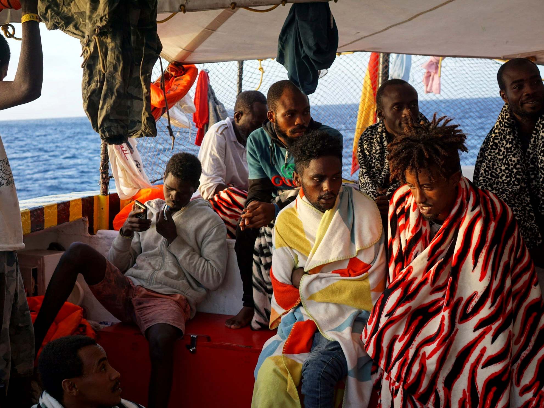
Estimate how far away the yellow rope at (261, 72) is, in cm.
582.8
